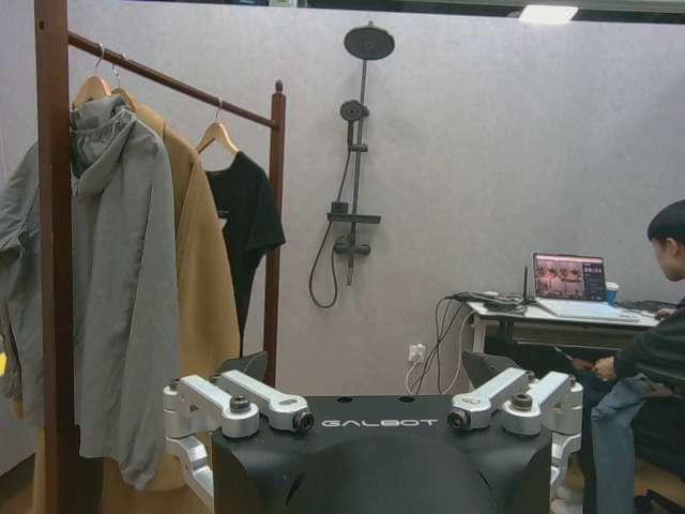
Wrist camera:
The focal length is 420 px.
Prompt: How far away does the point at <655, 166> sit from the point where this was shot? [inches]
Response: 86.3in from the camera.

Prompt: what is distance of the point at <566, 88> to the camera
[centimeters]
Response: Roughly 217.7cm from the viewpoint.

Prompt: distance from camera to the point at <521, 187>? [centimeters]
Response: Close to 223.3cm.

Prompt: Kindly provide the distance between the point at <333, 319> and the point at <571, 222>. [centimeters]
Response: approx 137.8cm

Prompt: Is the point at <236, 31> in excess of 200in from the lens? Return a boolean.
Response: False

